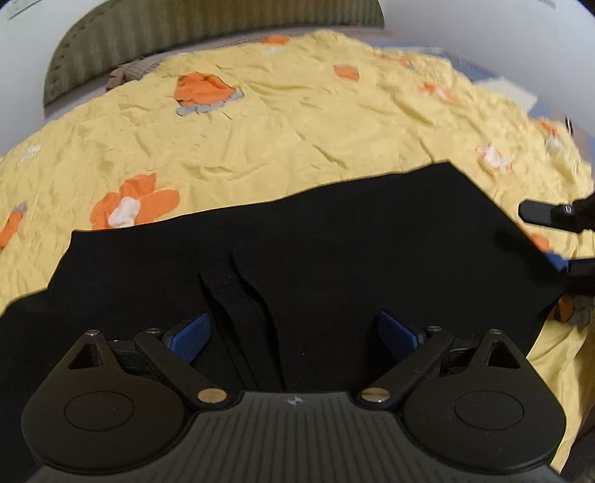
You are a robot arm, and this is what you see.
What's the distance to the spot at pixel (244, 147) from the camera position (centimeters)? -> 25.1cm
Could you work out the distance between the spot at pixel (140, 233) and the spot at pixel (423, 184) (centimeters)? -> 22.3cm
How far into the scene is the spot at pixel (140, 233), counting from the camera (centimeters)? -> 16.8cm
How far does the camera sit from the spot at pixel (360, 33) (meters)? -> 1.084m
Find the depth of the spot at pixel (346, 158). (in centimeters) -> 24.3cm
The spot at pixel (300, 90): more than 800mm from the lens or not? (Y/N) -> N
